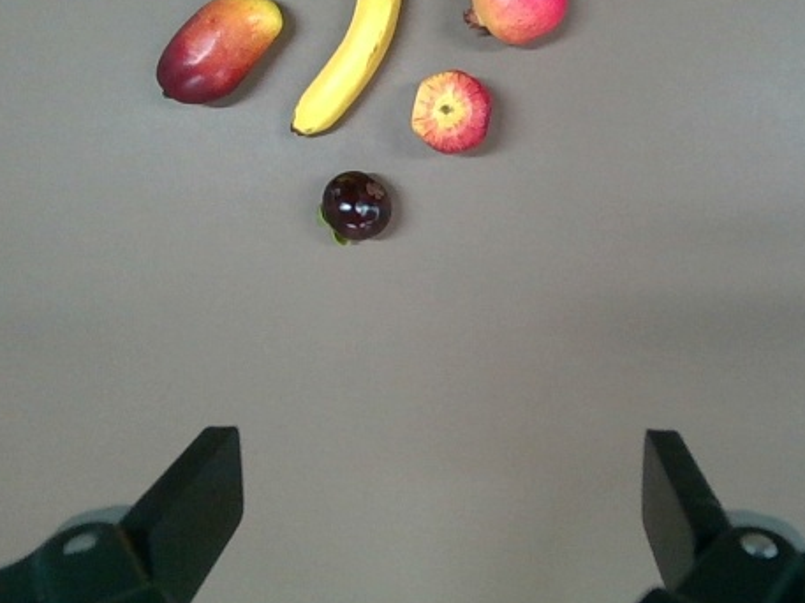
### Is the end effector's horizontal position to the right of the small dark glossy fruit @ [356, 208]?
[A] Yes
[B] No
[A] Yes

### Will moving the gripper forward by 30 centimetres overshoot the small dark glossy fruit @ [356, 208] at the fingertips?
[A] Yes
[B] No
[B] No

